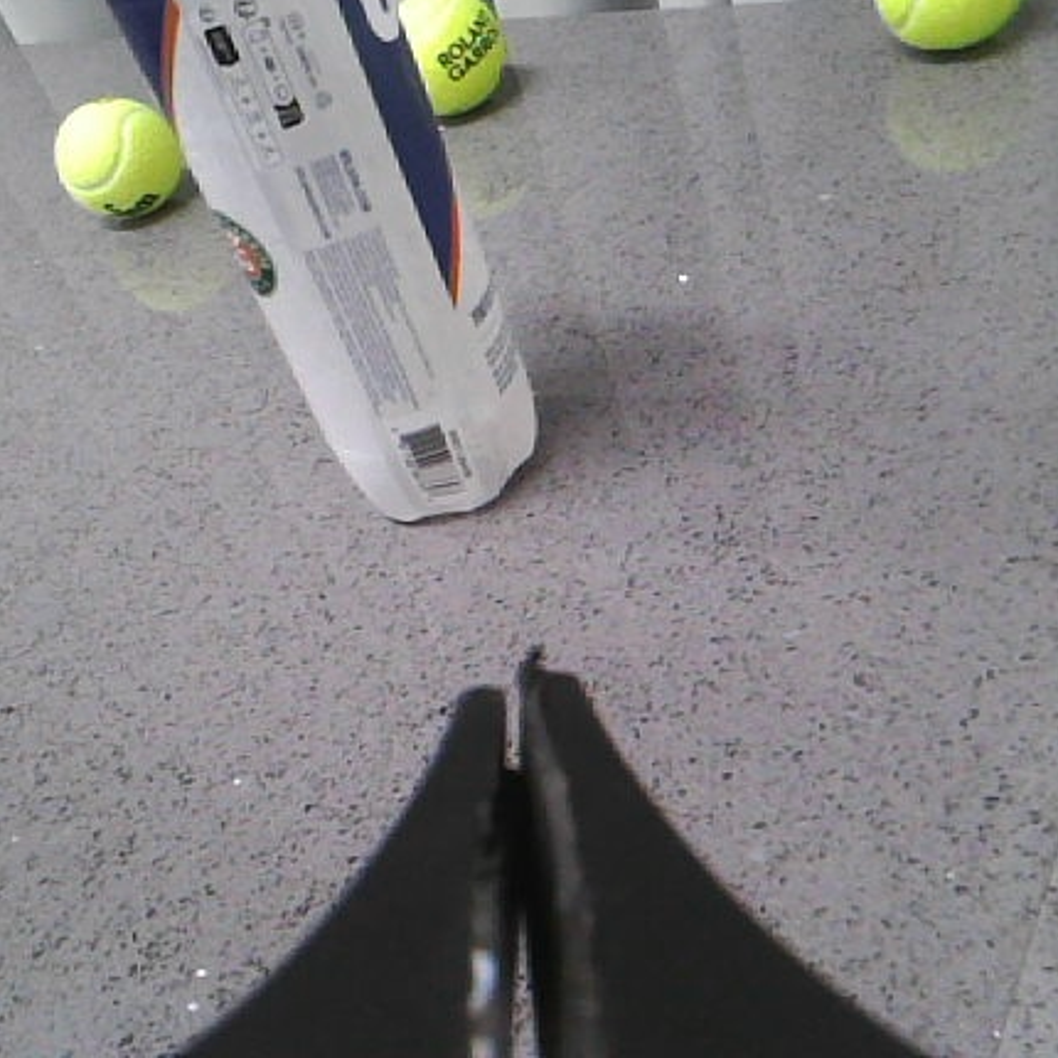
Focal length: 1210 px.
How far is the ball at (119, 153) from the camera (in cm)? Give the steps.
Physical size ≈ 6.4 cm
Edge pixels: (119, 99), (119, 217)
Size in pixels = 217 - 99 = 118 px
Distance from the camera = focal length × physical size / size in pixels = 1210 × 6.4 / 118 = 65.6 cm
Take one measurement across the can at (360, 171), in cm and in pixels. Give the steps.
Physical size ≈ 6.6 cm
Edge pixels: (227, 238), (438, 132)
Size in pixels = √((438 - 227)² + (238 - 132)²) = 236 px
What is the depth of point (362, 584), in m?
0.409
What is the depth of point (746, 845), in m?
0.299
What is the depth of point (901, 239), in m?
0.474
